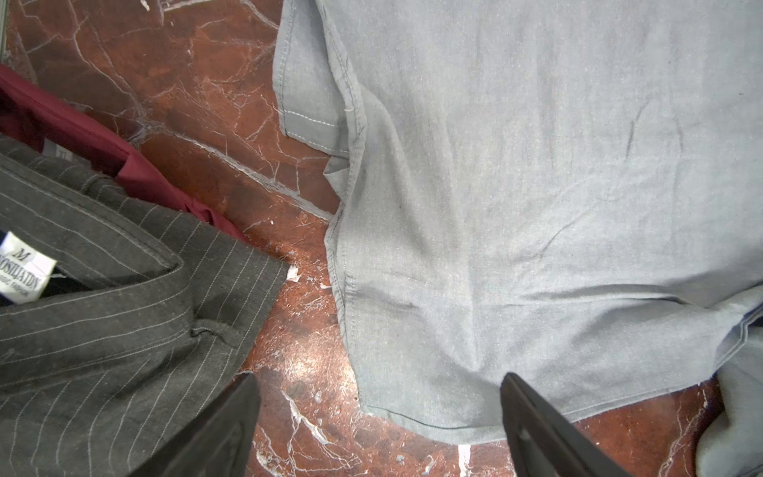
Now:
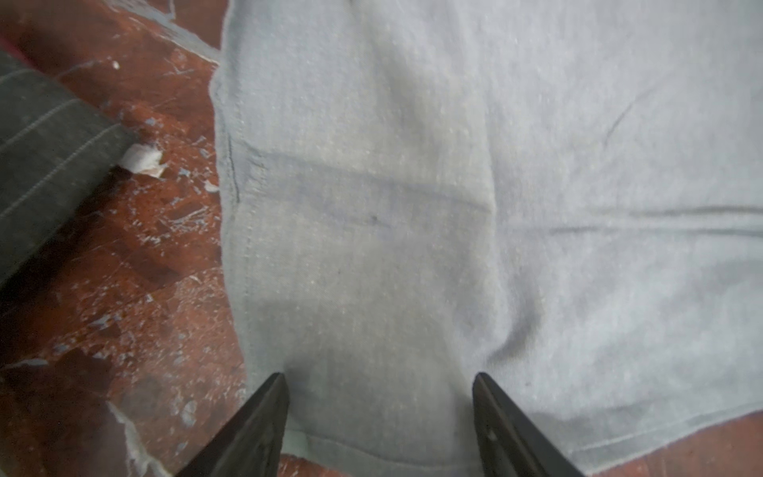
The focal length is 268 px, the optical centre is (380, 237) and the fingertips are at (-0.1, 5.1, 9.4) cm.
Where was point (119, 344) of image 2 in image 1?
[284, 364]
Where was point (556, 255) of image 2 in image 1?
[506, 319]
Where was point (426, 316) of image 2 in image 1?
[440, 356]
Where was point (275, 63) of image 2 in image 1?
[360, 231]
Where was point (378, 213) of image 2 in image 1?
[412, 301]
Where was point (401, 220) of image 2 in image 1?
[424, 305]
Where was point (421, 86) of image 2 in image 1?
[435, 237]
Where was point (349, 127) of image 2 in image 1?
[399, 263]
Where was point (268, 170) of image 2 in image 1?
[359, 285]
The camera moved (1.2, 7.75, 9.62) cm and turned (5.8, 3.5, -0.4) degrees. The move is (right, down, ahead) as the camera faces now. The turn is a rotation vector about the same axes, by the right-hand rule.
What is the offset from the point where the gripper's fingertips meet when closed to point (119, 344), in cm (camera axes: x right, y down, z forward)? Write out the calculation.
Same point in image 1: (284, 364)
Lens distortion: small
With the camera's turn undone = (284, 364) rotated by (-5.8, -3.5, 0.4) degrees = (258, 402)
Shift in x = 258 - 119 = 139 px
Pixels from centre = 258 - 380 = -122 px
Depth = (focal length * move right - pixels from centre * move ahead) / shift = (268 * 1.2 - (-122) * 9.62) / 139 = (321.6 - (-1173.64)) / 139 = 1495.24 / 139 = 10.8 cm
Right of the camera ≈ -10.5 cm
Down from the camera ≈ 4.0 cm
Offset = (right, down, depth) - fingertips = (-10.5, 4.0, 10.8) - (-0.1, 5.1, 9.4) = (-10.4, -1.1, 1.4) cm
Between the fingers? no
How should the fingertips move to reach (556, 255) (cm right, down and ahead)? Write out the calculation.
Same point in image 1: (506, 319)
Lens distortion: small, but non-square pixels can throw off triangulation
Estimated depth ≈ 11.8 cm
Right of the camera = (x - centre x) * depth / focal length = (556 - 380) * 11.8 / 268 = 7.7 cm
Down from the camera = (y - centre y) * depth / focal length = (255 - 237) * 11.8 / 268 = 0.8 cm
Offset = (right, down, depth) - fingertips = (7.7, 0.8, 11.8) - (-0.1, 5.1, 9.4) = (7.8, -4.3, 2.4) cm
Between the fingers? no
